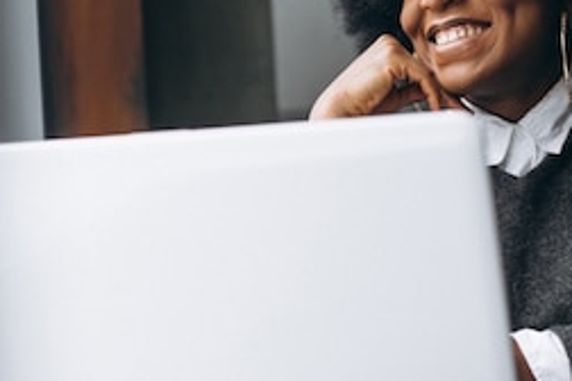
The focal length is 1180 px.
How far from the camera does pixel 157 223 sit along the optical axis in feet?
2.39

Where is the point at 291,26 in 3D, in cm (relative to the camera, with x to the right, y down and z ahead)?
(2, -57, 409)

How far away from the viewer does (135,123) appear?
2299 millimetres

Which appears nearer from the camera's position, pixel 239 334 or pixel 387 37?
pixel 239 334

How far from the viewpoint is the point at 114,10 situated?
7.25 ft

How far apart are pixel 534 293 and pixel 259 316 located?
88 centimetres

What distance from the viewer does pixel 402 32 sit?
177 centimetres

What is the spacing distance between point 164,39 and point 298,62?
1.37 meters

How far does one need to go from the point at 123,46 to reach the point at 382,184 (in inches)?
63.8

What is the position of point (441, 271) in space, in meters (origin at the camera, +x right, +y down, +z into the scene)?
(0.09, 0.05, 0.68)

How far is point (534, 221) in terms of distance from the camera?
156 cm

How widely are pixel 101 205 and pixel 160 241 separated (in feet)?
0.15

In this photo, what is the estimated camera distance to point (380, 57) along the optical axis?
1.54 metres

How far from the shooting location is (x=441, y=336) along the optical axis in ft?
2.25

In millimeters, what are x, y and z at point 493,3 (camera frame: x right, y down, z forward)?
(261, -238, 1516)

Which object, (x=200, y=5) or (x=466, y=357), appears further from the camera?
(x=200, y=5)

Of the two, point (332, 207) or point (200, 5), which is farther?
point (200, 5)

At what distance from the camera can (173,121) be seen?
2711 mm

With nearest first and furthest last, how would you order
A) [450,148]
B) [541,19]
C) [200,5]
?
[450,148] → [541,19] → [200,5]

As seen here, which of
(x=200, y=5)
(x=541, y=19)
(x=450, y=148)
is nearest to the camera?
(x=450, y=148)

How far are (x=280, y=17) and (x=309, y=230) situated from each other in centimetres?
346

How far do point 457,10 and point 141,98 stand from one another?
0.94 m

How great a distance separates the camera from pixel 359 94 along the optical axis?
4.95 ft
